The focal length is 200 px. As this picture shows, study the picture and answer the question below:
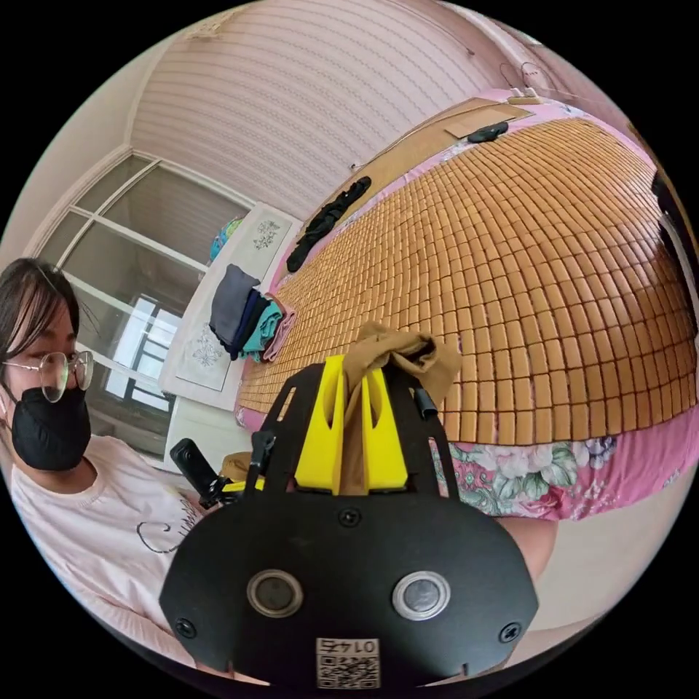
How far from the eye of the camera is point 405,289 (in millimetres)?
434

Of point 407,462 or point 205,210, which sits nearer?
point 407,462

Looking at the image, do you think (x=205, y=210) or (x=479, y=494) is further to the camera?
(x=205, y=210)

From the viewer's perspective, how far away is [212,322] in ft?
2.814

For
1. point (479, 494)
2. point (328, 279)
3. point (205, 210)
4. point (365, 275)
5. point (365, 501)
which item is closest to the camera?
point (365, 501)

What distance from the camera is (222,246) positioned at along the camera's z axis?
5.184 feet

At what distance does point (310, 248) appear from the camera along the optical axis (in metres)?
1.190

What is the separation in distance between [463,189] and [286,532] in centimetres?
67.5

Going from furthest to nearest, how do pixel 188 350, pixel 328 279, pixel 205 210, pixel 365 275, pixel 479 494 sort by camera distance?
pixel 205 210 > pixel 188 350 > pixel 328 279 > pixel 365 275 > pixel 479 494

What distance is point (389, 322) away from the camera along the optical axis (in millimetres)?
432

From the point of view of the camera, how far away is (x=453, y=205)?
0.395 meters

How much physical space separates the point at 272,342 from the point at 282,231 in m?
1.516

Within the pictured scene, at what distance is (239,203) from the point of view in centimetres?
164.5

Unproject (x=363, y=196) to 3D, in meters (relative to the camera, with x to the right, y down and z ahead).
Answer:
(0.080, -0.867, 0.907)

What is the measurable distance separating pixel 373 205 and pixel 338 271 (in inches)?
14.06

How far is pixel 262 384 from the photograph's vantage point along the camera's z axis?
0.925 metres

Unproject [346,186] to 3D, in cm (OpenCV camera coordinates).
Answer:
(-2.2, -135.4, 129.4)

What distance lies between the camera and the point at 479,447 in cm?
22.1

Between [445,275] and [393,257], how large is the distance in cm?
20.3

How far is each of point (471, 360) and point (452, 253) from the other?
0.784 ft

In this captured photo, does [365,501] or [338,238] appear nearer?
[365,501]

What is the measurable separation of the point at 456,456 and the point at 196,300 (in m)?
1.754

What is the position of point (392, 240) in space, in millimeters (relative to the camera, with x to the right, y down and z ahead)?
(129, -340, 537)
